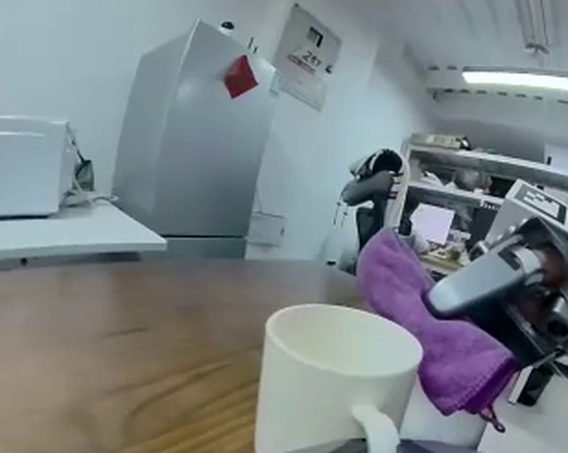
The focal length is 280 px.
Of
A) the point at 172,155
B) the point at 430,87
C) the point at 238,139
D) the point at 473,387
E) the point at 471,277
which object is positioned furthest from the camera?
the point at 430,87

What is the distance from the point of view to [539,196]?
200 millimetres

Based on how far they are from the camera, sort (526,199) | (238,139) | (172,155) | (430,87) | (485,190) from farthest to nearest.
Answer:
(430,87) → (485,190) → (238,139) → (172,155) → (526,199)

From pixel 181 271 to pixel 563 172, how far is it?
3096 millimetres

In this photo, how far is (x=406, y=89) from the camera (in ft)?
9.969

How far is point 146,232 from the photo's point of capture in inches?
29.32

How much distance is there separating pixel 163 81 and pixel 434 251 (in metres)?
2.382

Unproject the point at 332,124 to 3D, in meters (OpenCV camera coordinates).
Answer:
(0.364, -0.849, 2.320)

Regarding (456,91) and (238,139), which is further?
(456,91)

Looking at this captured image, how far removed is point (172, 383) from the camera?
0.217m

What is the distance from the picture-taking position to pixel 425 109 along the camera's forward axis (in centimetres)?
339.5

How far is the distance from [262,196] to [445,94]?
3.263 metres

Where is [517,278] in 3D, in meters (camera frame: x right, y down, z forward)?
(0.157, 0.028, 0.144)

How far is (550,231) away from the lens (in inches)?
6.16

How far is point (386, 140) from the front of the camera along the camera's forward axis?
2.963m

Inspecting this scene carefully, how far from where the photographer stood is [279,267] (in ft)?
2.257

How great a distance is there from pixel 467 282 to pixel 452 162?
3.538 m

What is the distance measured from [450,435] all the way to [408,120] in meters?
3.617

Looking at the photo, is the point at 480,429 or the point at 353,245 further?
the point at 353,245

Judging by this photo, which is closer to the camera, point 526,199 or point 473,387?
point 473,387

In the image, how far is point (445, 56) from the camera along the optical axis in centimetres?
289.1

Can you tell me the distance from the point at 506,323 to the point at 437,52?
3.825 metres

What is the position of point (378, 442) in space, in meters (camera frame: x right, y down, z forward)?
(0.031, 0.080, 0.078)
